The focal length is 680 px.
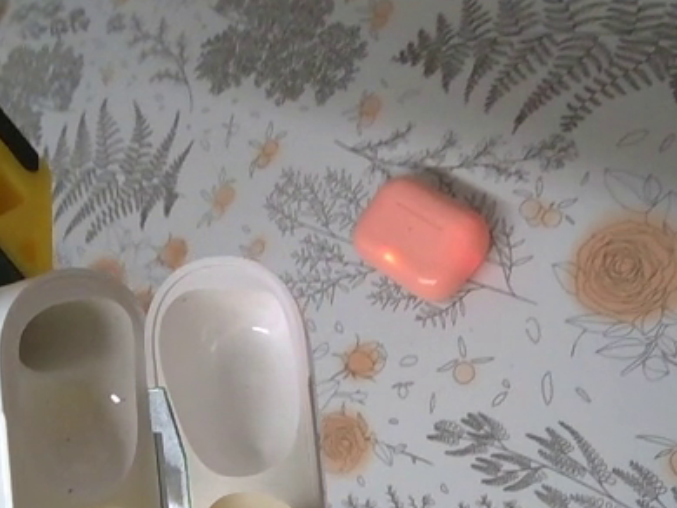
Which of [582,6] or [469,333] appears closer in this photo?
[469,333]

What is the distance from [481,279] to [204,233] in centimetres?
16.2

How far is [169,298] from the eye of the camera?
0.089m

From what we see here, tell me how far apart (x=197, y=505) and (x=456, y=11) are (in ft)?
1.054

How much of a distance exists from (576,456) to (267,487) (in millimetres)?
206

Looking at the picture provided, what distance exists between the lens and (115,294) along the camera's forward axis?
0.286ft

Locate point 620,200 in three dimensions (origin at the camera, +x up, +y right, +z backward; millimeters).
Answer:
(22, 116, -287)

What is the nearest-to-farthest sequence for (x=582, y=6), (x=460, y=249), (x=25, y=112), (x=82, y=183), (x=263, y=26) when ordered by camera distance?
1. (x=460, y=249)
2. (x=582, y=6)
3. (x=263, y=26)
4. (x=82, y=183)
5. (x=25, y=112)

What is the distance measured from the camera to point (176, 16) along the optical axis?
1.508ft

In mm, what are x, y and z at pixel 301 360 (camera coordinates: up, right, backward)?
(-14, -5, -86)

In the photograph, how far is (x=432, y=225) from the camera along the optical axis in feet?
0.971

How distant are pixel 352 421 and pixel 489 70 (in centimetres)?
18.0

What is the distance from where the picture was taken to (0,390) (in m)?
0.078

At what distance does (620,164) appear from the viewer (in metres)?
0.292

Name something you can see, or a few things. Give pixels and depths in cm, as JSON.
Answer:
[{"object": "closed orange-red case", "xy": [423, 235], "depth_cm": 29.6}, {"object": "white charging case", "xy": [124, 423], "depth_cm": 8.8}]

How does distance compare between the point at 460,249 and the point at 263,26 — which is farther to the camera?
the point at 263,26

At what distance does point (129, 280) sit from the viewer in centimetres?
39.8

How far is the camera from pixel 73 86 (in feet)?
1.600
